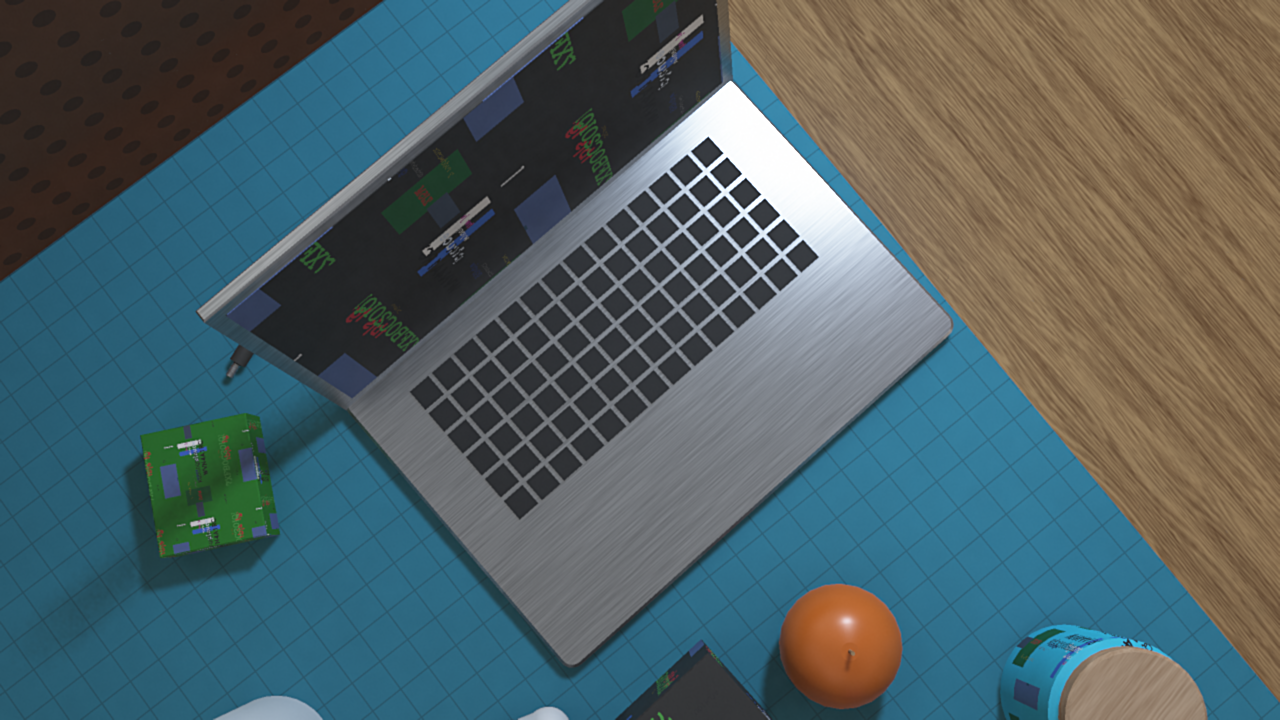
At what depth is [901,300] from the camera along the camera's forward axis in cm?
81.2

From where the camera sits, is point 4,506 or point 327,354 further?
point 4,506

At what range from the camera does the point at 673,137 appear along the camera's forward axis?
826mm

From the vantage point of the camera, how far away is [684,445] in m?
0.799

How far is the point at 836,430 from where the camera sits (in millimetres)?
801

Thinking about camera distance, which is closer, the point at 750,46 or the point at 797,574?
the point at 797,574

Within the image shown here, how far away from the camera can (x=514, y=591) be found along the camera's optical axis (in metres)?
0.787

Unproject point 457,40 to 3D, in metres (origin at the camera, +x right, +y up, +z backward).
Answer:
(-0.126, 0.221, -0.847)

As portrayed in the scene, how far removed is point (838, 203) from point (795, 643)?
291 mm

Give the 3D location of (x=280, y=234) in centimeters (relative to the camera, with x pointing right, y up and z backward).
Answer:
(-24.4, 8.5, -82.9)

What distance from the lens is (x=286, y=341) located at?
2.209 feet

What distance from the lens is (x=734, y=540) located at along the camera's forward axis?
2.635 feet

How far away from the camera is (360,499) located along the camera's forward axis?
0.806 m

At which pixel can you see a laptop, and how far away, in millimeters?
[590, 311], 809 millimeters

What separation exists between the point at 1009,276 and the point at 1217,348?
28.5 centimetres

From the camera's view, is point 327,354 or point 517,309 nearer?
point 327,354

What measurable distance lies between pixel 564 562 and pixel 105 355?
1.109 ft

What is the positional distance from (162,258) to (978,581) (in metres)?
0.586
